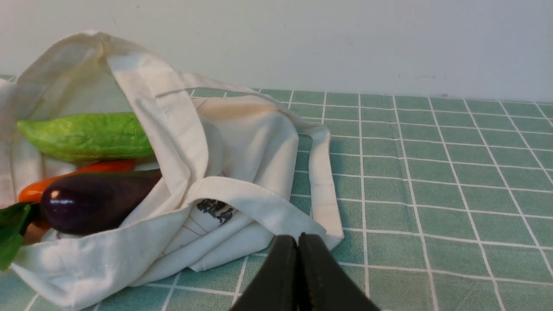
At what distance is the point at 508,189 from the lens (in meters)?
0.370

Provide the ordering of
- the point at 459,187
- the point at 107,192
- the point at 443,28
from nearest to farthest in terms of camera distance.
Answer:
the point at 107,192, the point at 459,187, the point at 443,28

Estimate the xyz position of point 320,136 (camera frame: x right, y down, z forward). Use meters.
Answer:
(0.049, -0.025, 0.429)

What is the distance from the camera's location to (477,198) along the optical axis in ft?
1.179

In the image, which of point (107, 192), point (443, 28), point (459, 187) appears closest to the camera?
point (107, 192)

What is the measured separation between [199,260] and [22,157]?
7.19 inches

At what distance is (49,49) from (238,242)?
20.7 cm

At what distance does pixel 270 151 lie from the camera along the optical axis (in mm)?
369

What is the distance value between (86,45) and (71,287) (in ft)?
0.607

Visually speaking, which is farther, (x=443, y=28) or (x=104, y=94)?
(x=443, y=28)

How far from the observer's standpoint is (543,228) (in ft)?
1.084

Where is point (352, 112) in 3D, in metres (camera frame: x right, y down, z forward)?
(0.095, -0.059, 0.488)

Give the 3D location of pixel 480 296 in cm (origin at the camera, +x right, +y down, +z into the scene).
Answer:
(14.3, 9.6, 27.5)

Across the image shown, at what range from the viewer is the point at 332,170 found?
0.390 m

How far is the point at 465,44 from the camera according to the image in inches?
18.87

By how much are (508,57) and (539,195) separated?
0.657 ft

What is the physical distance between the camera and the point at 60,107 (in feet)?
1.119

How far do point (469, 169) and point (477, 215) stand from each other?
0.069 metres

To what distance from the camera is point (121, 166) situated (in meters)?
0.352

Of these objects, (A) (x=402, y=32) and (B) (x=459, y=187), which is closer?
(B) (x=459, y=187)

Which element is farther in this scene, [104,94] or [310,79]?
[310,79]

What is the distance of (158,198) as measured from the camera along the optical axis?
30.1 cm

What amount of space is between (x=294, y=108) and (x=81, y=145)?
256mm
